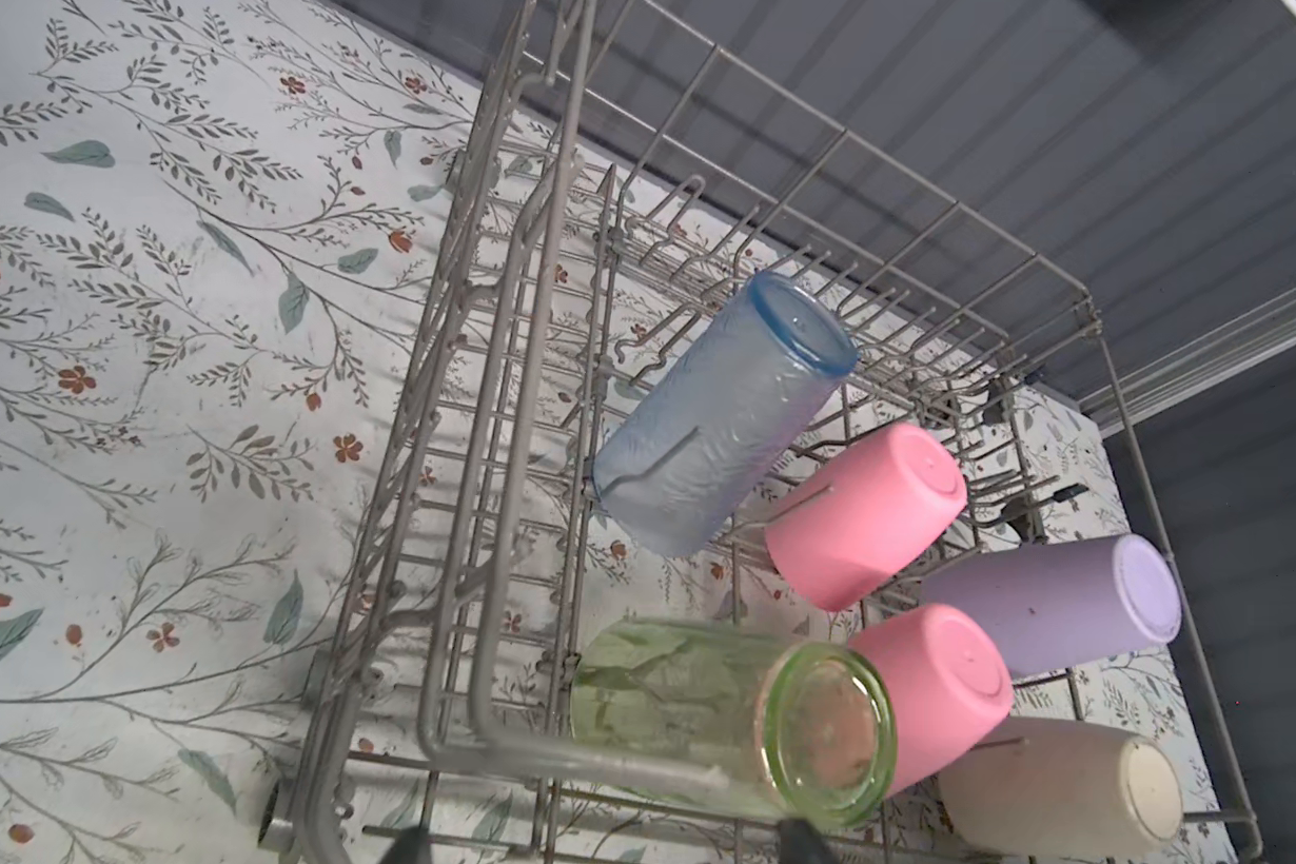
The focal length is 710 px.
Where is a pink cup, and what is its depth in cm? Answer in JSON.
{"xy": [852, 525], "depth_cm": 41.4}
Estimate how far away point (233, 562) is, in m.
0.344
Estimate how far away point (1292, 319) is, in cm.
73.9
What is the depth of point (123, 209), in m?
0.391
